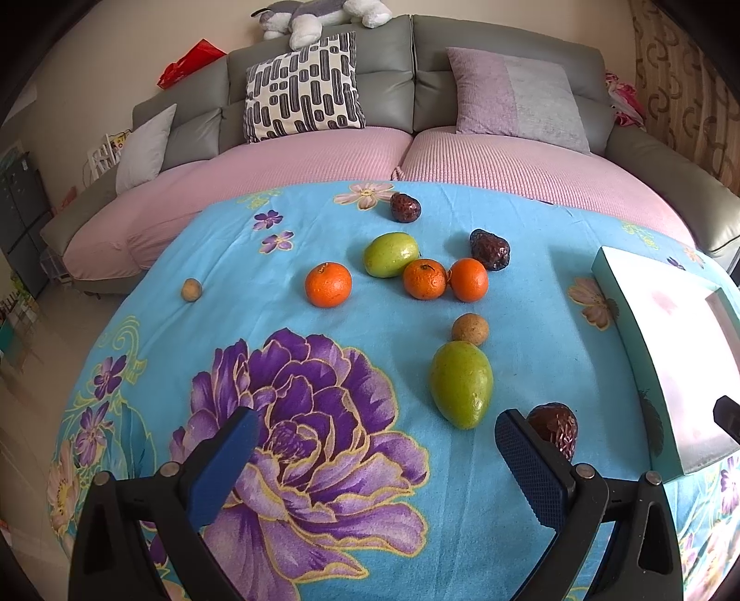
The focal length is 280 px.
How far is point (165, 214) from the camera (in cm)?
53.4
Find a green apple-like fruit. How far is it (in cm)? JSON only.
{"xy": [391, 254], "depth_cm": 23.5}
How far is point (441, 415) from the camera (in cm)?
16.6
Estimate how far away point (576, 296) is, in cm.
22.1
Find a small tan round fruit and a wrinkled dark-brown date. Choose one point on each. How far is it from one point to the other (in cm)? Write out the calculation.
Small tan round fruit: pixel (470, 329), depth ≈ 18.4 cm
Wrinkled dark-brown date: pixel (555, 428), depth ≈ 12.9 cm
Offset in the image plane ≈ 6.7 cm
Depth offset = 18.4 − 12.9 = 5.5 cm
Straight-line distance = √(offset in the image plane² + depth offset²) = √(6.7² + 5.5²) = 8.7 cm
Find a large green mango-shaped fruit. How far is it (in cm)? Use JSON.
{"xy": [461, 391], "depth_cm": 14.9}
